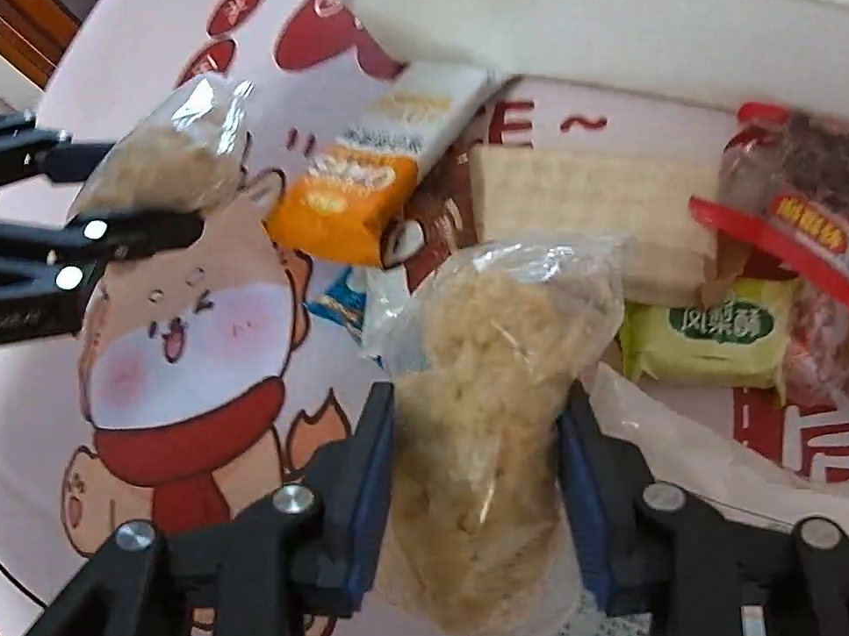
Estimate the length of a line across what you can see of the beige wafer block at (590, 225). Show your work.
Real size: about 8.6 cm
Edges: (475, 218), (715, 234)
Size in pixels = sqrt((715 - 475)^2 + (234 - 218)^2) = 241 px
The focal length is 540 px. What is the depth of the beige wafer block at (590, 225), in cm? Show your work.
Depth = focal length * real size / size in pixels = 540 * 8.6 / 241 = 19.3 cm
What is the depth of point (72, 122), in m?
0.370
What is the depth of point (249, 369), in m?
0.224
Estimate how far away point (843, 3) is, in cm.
12.5
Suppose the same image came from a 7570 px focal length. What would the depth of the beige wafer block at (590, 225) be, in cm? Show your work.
Depth = focal length * real size / size in pixels = 7570 * 8.6 / 241 = 270.1 cm
